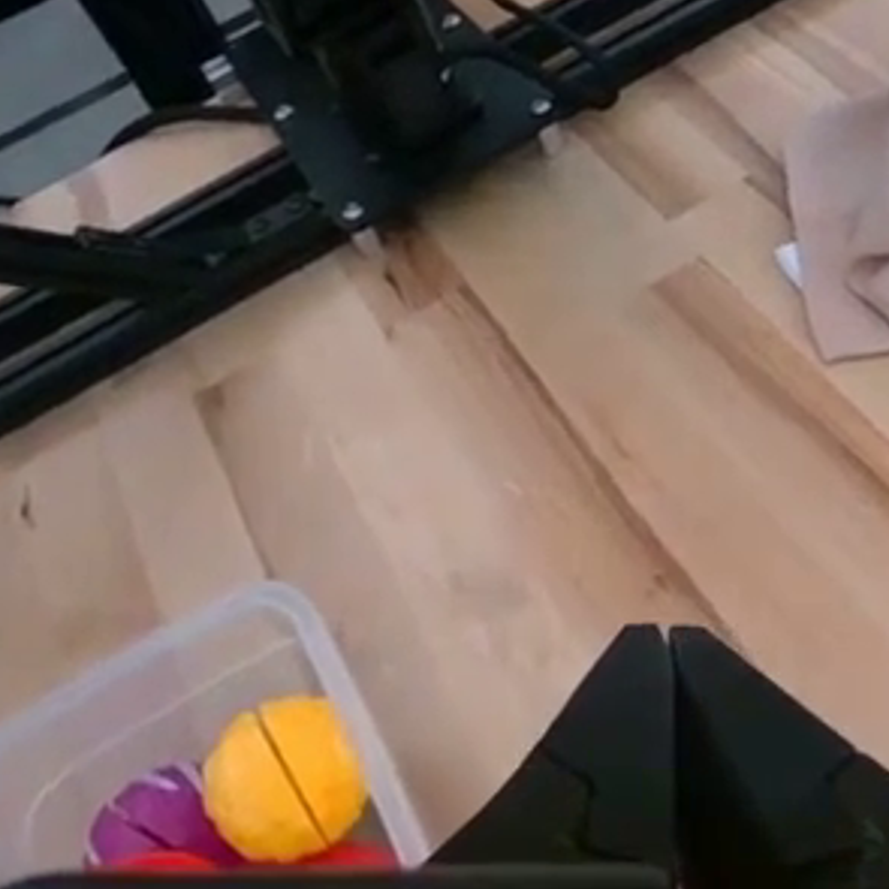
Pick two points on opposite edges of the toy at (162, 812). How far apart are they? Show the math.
Physical span ≈ 2.4 cm
Opposite edges: (162, 770), (163, 848)
Span in the image = √((163 − 162)² + (848 − 770)²) = 78 px
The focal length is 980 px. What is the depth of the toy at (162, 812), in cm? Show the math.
Distance = focal length × physical span ÷ span in the image = 980 × 2.4 ÷ 78 = 30.2 cm
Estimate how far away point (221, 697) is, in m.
0.31
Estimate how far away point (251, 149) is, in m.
0.57
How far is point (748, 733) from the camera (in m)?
0.08
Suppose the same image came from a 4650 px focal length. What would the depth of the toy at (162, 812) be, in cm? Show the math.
Distance = focal length × physical span ÷ span in the image = 4650 × 2.4 ÷ 78 = 143.1 cm
